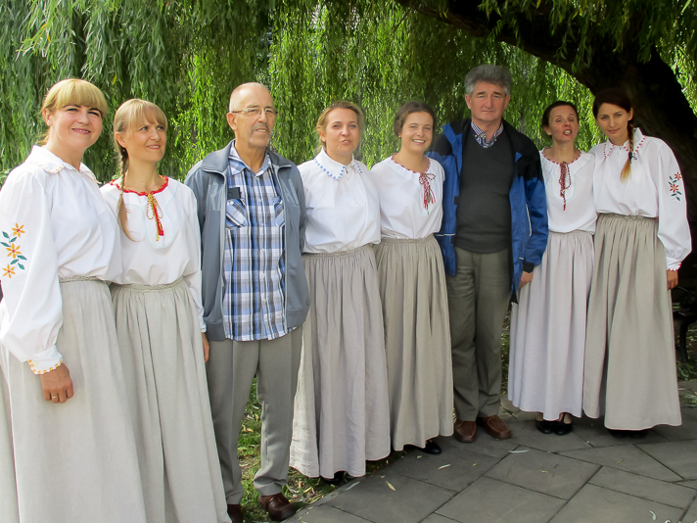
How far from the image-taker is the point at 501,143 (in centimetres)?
365

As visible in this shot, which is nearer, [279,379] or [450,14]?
[279,379]

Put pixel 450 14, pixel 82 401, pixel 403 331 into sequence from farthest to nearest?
pixel 450 14
pixel 403 331
pixel 82 401

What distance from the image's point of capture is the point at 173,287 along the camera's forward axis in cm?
256

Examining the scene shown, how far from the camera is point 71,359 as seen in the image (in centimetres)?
225

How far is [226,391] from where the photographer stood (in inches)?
110

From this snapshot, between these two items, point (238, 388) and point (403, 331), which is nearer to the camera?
point (238, 388)

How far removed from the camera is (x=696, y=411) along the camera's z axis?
4158 mm

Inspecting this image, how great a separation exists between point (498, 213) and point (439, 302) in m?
0.61

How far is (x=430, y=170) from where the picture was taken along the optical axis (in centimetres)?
349

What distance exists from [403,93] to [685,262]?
2697 mm

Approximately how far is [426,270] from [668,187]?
4.75 ft

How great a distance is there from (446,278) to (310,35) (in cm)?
247

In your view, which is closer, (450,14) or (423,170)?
(423,170)

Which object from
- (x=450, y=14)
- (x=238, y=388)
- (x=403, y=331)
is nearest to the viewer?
(x=238, y=388)

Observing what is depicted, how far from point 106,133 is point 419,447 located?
283 centimetres

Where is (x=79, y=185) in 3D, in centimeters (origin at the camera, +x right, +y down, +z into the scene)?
(-98, -28, 230)

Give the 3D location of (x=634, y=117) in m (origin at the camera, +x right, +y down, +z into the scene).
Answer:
(2.60, -1.31, 5.75)

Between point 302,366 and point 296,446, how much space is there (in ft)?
1.39

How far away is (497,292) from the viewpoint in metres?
3.66

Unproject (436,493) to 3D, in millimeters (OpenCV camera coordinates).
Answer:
(430, 1137, 3139)

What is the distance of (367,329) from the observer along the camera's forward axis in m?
3.26

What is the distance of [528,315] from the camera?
3.79 meters
